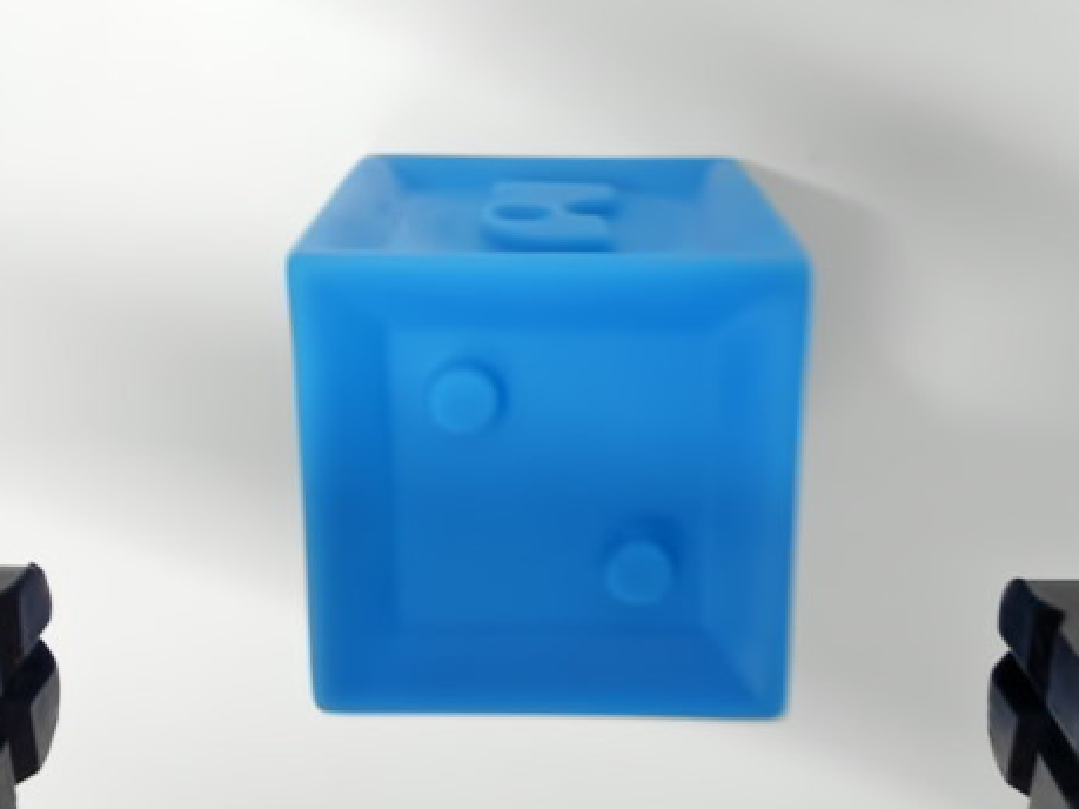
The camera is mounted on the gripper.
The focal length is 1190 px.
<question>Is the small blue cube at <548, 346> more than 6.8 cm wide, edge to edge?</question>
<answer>nope</answer>
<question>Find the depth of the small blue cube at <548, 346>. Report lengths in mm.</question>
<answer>About 115 mm from the camera.</answer>
